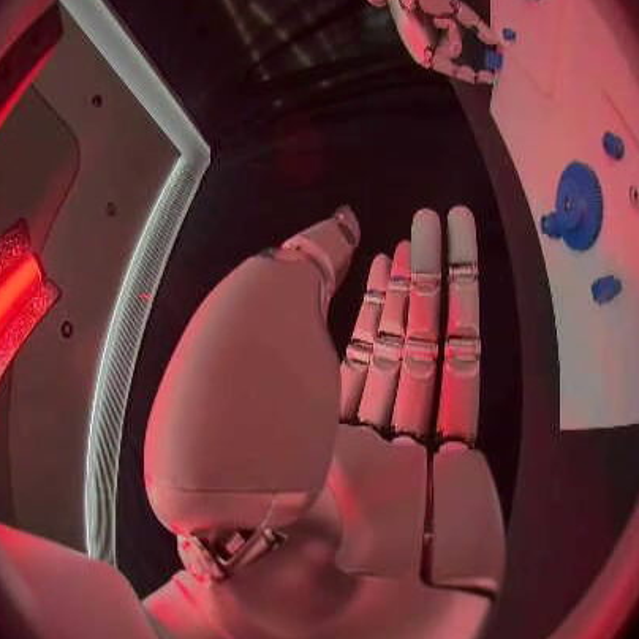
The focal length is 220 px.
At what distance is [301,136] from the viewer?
1062 millimetres

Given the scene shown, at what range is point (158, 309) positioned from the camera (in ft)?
3.57

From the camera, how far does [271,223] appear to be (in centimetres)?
94.1

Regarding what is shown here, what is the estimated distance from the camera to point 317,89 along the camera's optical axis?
106.0 centimetres

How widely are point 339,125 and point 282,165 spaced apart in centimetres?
36.8

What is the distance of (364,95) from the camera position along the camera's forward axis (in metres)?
0.99

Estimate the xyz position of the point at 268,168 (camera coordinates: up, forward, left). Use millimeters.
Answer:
(695, 1081, 295)

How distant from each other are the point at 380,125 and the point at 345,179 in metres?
0.35

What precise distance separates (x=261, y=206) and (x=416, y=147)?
0.78 meters

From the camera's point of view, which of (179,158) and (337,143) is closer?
(337,143)

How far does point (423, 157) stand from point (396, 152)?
123 mm

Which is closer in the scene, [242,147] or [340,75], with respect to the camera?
[340,75]

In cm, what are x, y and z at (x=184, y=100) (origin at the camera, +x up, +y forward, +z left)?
(144.3, 117.0, 113.0)

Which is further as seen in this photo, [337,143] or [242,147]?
[242,147]

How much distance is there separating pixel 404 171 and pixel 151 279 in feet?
4.99

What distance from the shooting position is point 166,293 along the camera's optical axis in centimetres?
110.3

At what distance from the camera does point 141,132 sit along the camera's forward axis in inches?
37.36

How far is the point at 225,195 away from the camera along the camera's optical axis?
1168 mm

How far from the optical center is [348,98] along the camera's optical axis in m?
1.03

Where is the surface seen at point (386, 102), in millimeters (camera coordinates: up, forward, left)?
(963, 909, -388)

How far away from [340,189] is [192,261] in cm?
89.2
